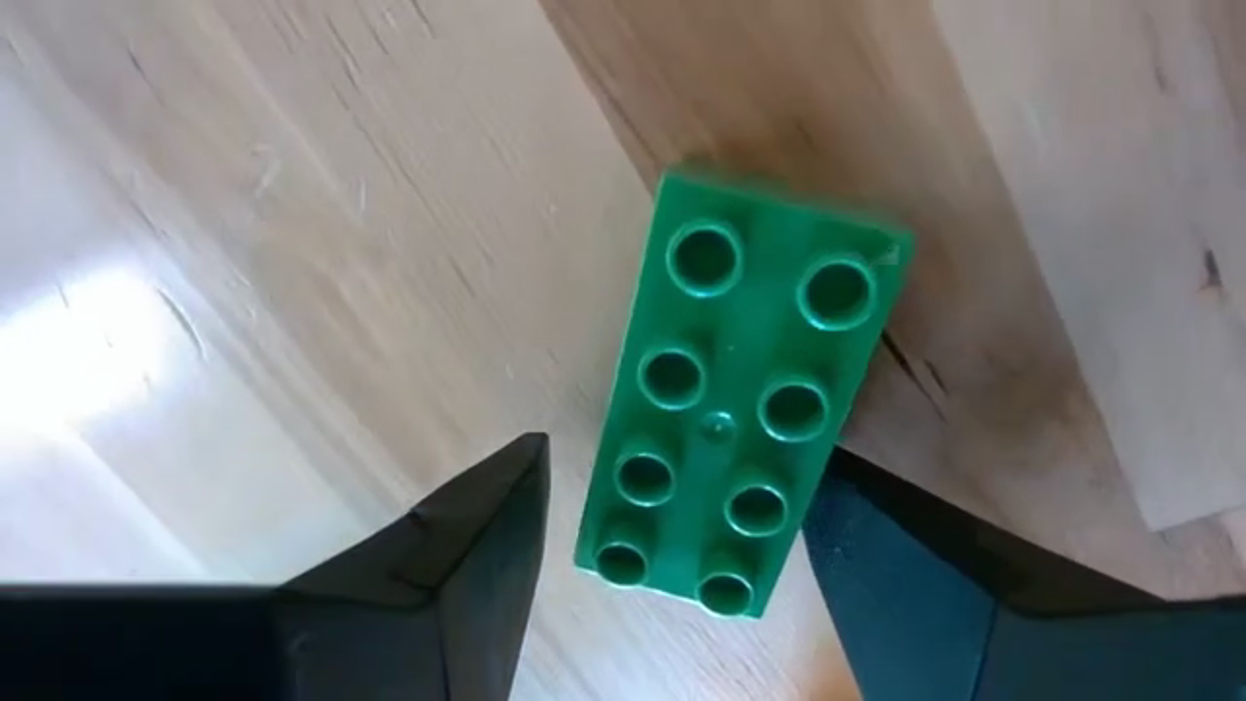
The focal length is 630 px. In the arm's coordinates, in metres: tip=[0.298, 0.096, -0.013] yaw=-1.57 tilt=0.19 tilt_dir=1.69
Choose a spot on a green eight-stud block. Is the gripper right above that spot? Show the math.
Green eight-stud block: at (750, 398)
Where the gripper would land: (685, 466)
Offset right in the image ~ 0.010 m
Offset up in the image ~ 0.022 m
Image right, in the arm's axes = (cos(yaw), sin(yaw)) = (cos(-1.57), sin(-1.57)) = (0.001, -1.000)
Image up, in the arm's axes = (-sin(yaw), cos(yaw)) = (1.000, 0.001)
Move = offset right * image right + offset up * image up = 0.010 * (0.001, -1.000) + 0.022 * (1.000, 0.001) = (0.022, -0.010) m
Goal = tip + move = (0.298, 0.096) + (0.022, -0.010) = (0.320, 0.086) m
Distance to move = sqrt(0.022**2 + (-0.010)**2) = 0.024 m
Lined up (within 0.02 m)? 0.024 >= 0.02, so no
